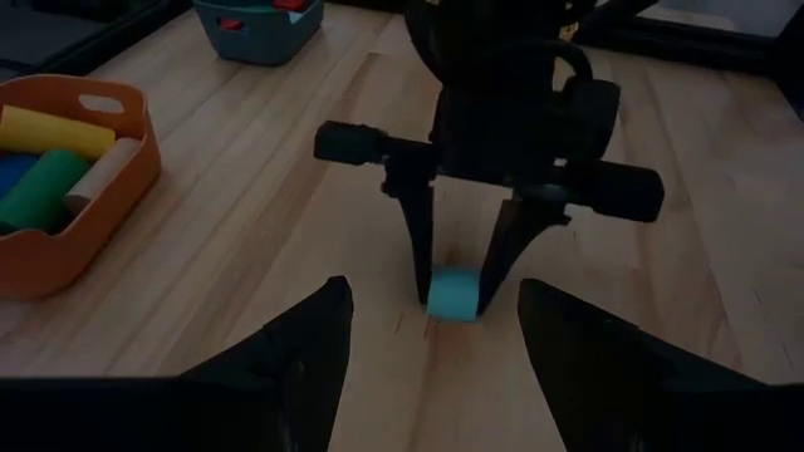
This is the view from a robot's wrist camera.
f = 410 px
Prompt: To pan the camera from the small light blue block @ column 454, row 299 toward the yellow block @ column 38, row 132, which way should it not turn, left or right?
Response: right

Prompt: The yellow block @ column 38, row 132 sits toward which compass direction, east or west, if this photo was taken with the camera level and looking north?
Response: west

